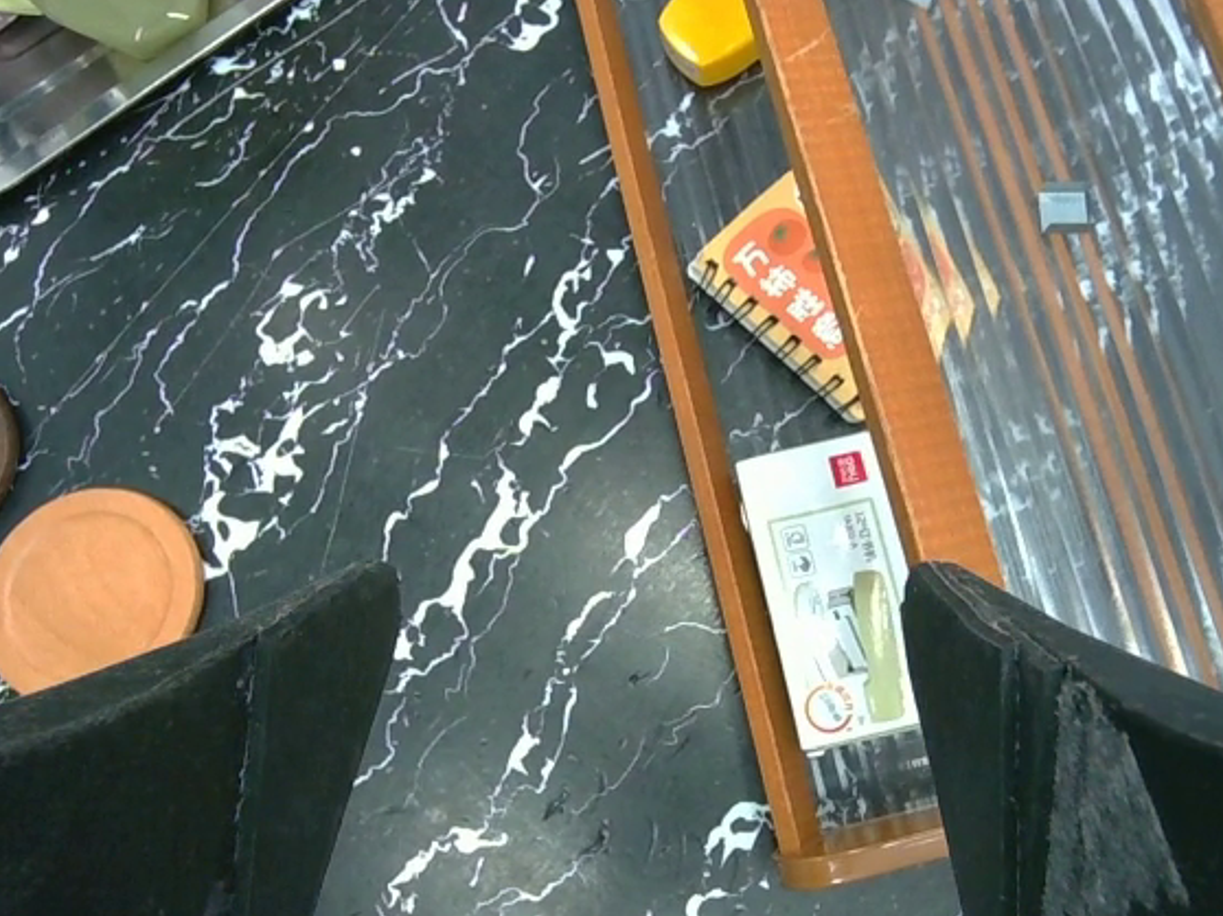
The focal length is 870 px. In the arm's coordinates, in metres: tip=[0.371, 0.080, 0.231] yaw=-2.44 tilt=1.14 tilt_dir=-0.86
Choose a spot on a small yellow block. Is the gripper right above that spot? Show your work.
Small yellow block: pixel (706, 27)
Spot straight below the gripper: (671, 654)
Gap right in the image: about 0.016 m
Gap up in the image: about 0.276 m
Image right, in the arm's axes = (cos(yaw), sin(yaw)) = (cos(-2.44), sin(-2.44)) = (-0.764, -0.645)
Image up, in the arm's axes = (-sin(yaw), cos(yaw)) = (0.645, -0.764)
Move = gap right * image right + gap up * image up = 0.016 * (-0.764, -0.645) + 0.276 * (0.645, -0.764) = (0.166, -0.221) m
New position = tip + move = (0.371, 0.080) + (0.166, -0.221) = (0.537, -0.141) m
Length of the move = sqrt(0.166^2 + (-0.221)^2) = 0.276 m
Lined up (within 0.02 m)? 0.276 >= 0.02, so no
